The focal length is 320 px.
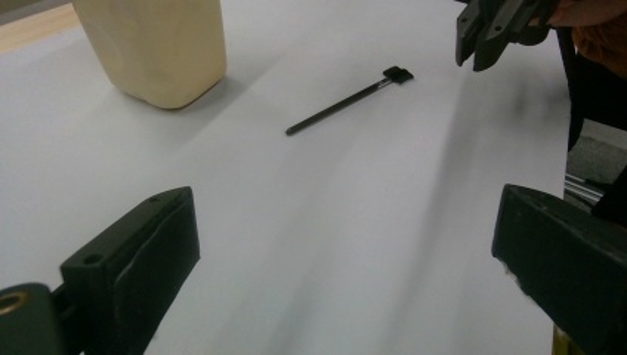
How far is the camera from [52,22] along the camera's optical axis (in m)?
0.38

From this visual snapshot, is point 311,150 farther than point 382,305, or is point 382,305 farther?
point 311,150

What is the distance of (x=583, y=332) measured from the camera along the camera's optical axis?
6.5 centimetres

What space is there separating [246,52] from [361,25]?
15.9 centimetres

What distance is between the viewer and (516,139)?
29.3cm

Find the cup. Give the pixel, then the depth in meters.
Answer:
(158, 49), 0.226 meters

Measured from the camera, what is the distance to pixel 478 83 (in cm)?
34.8

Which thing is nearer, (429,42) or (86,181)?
(86,181)

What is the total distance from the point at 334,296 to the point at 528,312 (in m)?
0.12

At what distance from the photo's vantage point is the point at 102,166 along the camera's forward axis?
232 mm

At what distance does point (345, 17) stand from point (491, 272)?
354 mm

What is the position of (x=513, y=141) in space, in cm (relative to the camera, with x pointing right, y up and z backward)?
(18.3, 3.3, -29.2)

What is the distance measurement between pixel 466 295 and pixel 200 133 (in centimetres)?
22.5

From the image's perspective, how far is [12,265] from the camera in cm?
18.2

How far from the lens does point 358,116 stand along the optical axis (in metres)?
0.29

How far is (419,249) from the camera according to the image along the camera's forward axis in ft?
0.70

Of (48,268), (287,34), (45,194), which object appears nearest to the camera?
(48,268)

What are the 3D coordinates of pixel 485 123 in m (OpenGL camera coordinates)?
(0.164, 0.052, -0.305)
